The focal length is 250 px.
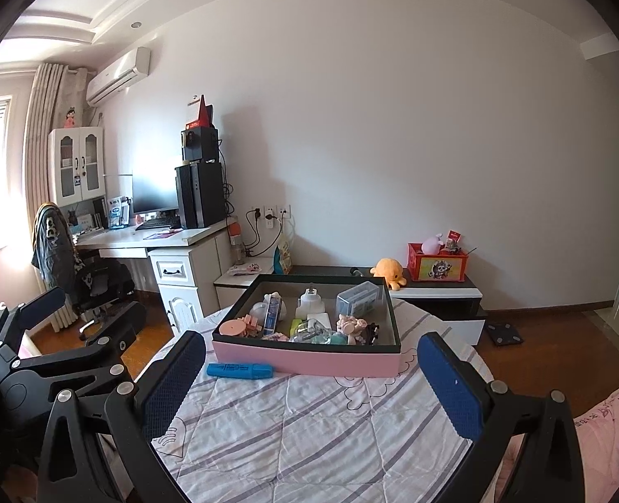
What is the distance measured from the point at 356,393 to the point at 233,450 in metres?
0.175

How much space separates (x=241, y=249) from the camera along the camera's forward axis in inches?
62.05

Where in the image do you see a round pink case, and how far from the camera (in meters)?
[232,328], 0.367 meters

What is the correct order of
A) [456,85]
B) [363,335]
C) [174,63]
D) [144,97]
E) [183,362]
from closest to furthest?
[183,362]
[363,335]
[456,85]
[174,63]
[144,97]

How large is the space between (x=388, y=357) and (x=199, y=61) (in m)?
2.058

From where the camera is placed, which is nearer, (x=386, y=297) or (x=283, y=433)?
(x=283, y=433)

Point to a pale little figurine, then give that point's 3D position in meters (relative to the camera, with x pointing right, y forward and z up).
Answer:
(350,324), at (0.060, 0.359, -0.106)

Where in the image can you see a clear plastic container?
(358, 298)

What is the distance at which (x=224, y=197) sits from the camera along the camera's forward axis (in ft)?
5.185

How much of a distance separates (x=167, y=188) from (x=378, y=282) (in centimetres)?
154.3

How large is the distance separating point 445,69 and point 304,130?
101.2 cm

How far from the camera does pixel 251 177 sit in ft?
4.996

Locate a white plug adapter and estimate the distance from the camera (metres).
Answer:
(311,304), 0.457 metres

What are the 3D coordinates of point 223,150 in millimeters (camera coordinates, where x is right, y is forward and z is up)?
(-560, 1502, 666)

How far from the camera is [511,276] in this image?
137.5 centimetres

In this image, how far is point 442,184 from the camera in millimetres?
1327

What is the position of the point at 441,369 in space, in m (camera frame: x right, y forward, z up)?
(0.051, 0.081, -0.045)

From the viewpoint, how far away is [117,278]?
1474mm

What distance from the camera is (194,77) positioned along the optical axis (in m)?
1.382

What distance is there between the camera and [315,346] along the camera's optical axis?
326 millimetres

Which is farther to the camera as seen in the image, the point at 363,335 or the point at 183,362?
the point at 363,335
